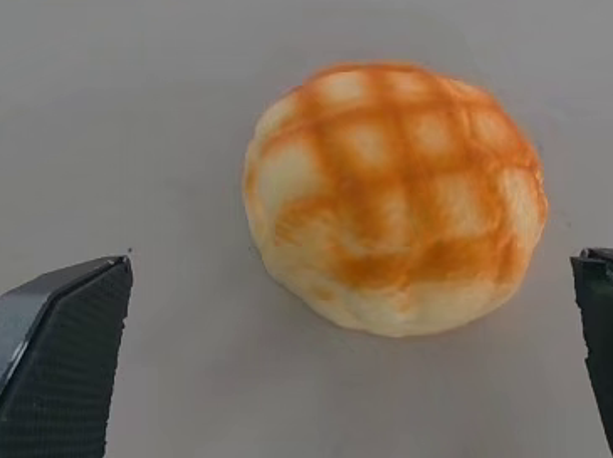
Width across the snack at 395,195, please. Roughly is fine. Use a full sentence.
The snack at 395,195 is approximately 0.09 m in width.
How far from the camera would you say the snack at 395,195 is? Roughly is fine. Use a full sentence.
In this image, the depth of the snack at 395,195 is roughly 0.17 m.
